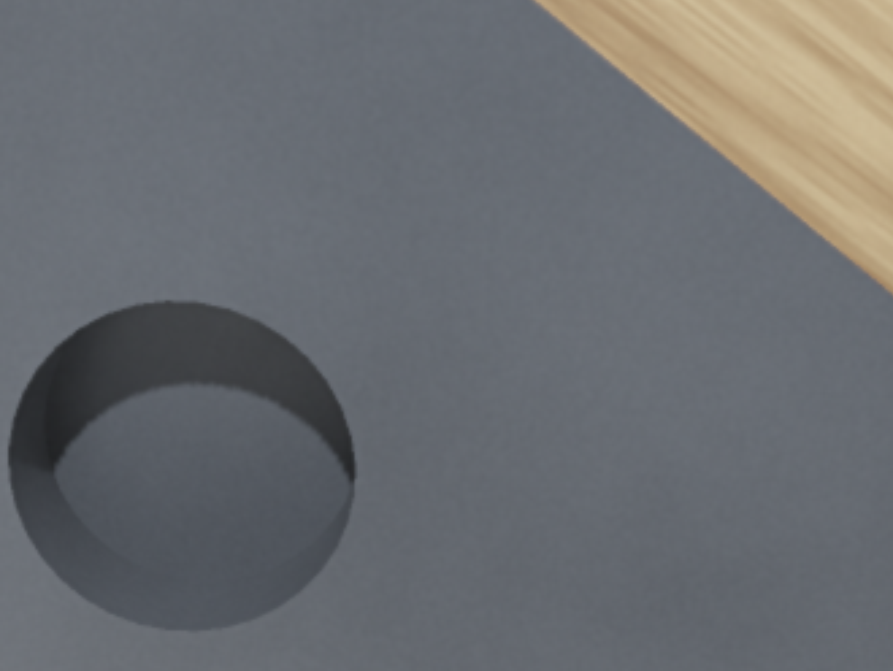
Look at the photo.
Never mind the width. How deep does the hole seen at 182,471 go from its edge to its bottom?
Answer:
1.4 centimetres
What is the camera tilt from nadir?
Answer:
12°
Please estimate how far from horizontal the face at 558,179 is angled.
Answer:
0°
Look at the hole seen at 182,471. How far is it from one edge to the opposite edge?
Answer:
3.7 centimetres
